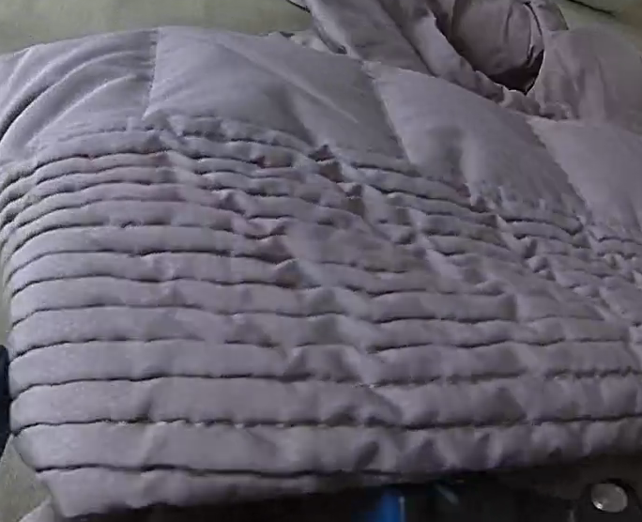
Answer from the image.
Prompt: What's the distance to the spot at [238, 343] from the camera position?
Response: about 8.7 cm

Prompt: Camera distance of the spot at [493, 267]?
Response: about 11.3 cm

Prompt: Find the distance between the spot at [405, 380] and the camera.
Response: about 8.8 cm

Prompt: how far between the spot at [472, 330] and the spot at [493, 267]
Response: about 2.0 cm

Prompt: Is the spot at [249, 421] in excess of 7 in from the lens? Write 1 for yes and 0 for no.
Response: 0

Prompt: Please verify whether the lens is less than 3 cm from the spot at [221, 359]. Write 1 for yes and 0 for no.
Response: 0

